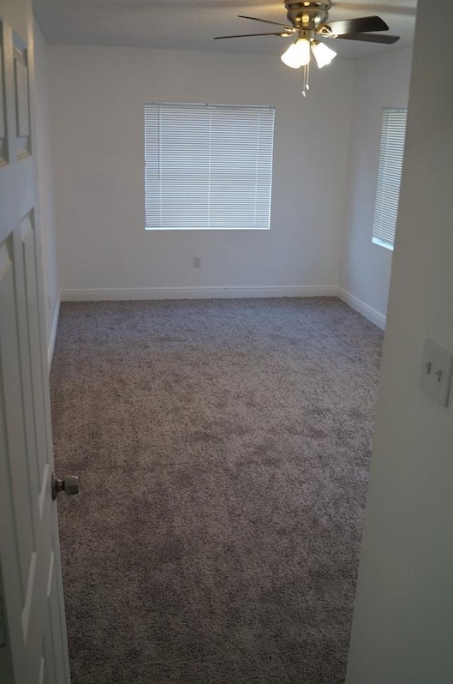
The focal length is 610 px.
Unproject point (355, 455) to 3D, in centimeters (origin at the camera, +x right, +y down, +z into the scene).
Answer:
(74, 65, 348)

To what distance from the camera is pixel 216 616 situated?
2351 mm

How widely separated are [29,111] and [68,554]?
1.94 metres

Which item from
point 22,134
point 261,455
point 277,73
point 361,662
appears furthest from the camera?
point 277,73

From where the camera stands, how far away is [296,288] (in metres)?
6.59

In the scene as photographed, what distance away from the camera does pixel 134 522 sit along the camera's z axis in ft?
9.38

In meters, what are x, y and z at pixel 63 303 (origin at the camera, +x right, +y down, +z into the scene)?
(-1.62, -0.38, 6.06)

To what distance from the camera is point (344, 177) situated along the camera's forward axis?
6326 mm

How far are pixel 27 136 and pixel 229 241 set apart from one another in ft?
16.6

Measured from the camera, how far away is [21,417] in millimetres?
1147

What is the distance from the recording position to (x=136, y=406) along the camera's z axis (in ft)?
13.1

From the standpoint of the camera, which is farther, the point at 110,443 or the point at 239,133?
the point at 239,133

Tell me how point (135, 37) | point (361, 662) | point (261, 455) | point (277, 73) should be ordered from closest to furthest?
1. point (361, 662)
2. point (261, 455)
3. point (135, 37)
4. point (277, 73)

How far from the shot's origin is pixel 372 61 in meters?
5.58

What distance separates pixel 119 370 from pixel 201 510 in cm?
185

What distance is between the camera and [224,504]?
3.00 m

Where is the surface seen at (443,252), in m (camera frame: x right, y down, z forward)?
(0.48, -0.20, 1.33)

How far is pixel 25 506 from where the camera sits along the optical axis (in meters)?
1.13

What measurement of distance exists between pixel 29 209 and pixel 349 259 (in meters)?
5.34

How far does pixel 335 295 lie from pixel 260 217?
121cm

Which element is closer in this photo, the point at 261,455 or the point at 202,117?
the point at 261,455

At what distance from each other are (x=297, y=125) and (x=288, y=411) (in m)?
3.36

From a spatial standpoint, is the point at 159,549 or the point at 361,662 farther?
the point at 159,549
